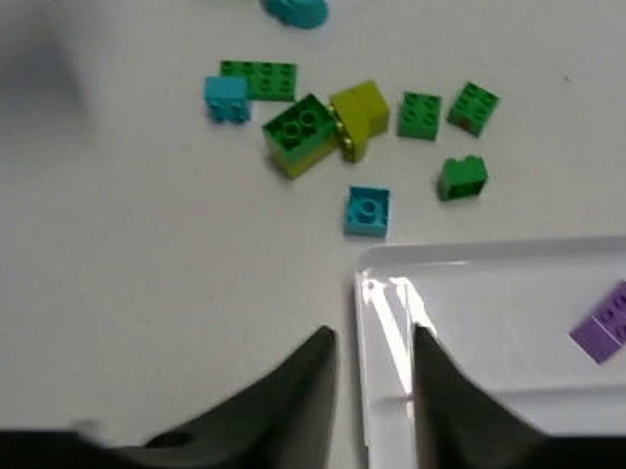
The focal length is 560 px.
Operator: To make the stepped green brick at column 272, row 78's bounding box enclose the purple lego at column 622, row 311 as well, do you extend it on the left or right side?
[1] right
[2] left
Robot: 1
Operator: If this image is rotated 90 degrees clockwise, would the purple lego at column 622, row 311 end up above or below the gripper?
[1] above
[2] below
Robot: 2
Operator: Suppose the stepped green brick at column 272, row 78 stays put and the gripper edges right from the camera's view. Does the gap between them shrink?
[1] yes
[2] no
Robot: 2
Operator: If a banner gradually covered the image from the top down, which of the stepped green brick at column 272, row 78 or the purple lego at column 622, row 311 would be hidden first?
[1] the purple lego
[2] the stepped green brick
Robot: 2
